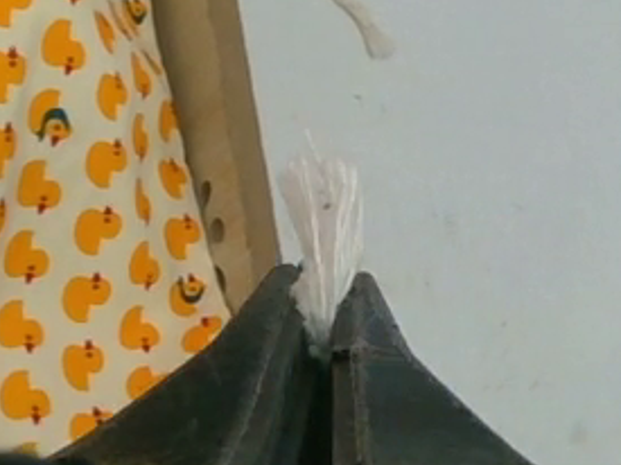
Say the depth of pixel [536, 55]. (Unit: millimetres) Don't use digits.

six hundred forty-two millimetres

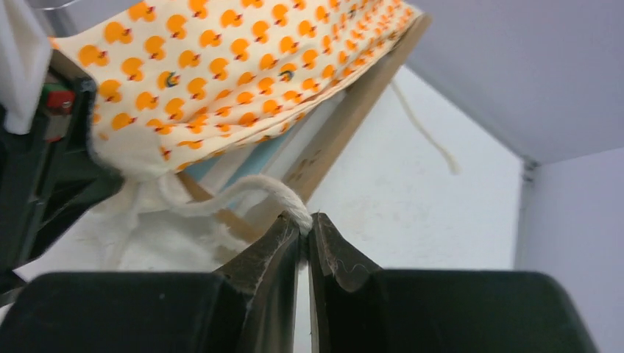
Say the depth of pixel [155, 87]. (Unit: millimetres) Don't use digits.

two hundred thirty-four millimetres

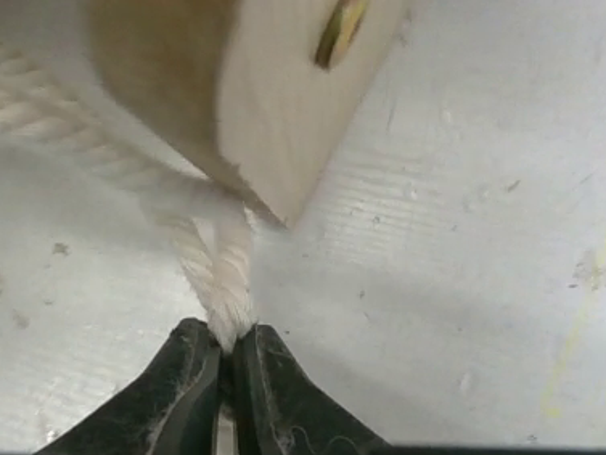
Say the depth of pixel [576, 319]. (Unit: millimetres) Don't use digits.

one hundred eighty-one millimetres

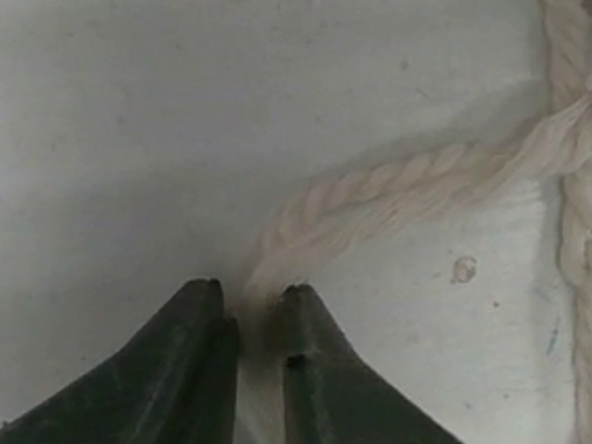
Say the depth of pixel [289, 254]. (Unit: millimetres) Don't use digits.

one hundred fifty-five millimetres

